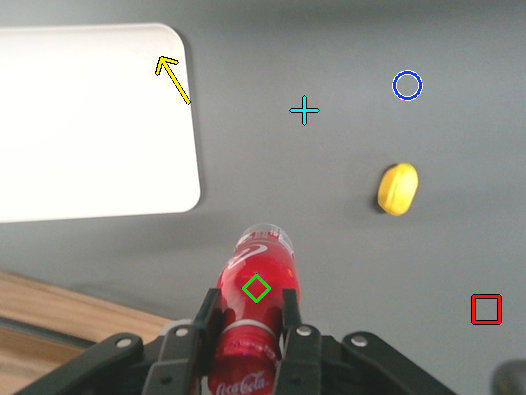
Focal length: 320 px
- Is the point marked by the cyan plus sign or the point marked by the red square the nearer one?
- The point marked by the cyan plus sign
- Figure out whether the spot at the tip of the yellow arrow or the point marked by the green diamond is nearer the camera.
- The point marked by the green diamond
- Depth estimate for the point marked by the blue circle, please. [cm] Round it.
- Approx. 46 cm
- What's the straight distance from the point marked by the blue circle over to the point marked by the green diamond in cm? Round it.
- Approx. 43 cm
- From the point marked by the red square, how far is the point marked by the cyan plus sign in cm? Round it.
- Approx. 52 cm
